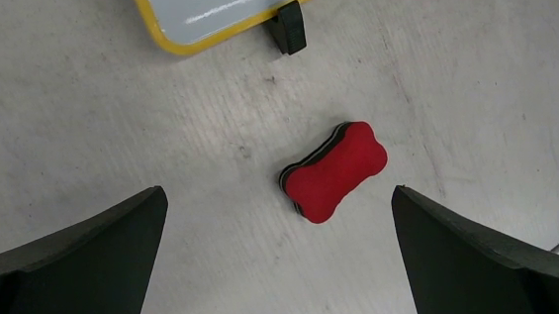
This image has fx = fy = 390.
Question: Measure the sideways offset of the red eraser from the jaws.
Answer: The sideways correction needed to align the end effector with the red eraser is 3.6 cm right.

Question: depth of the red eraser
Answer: The red eraser lies at roughly 24.6 cm from the camera.

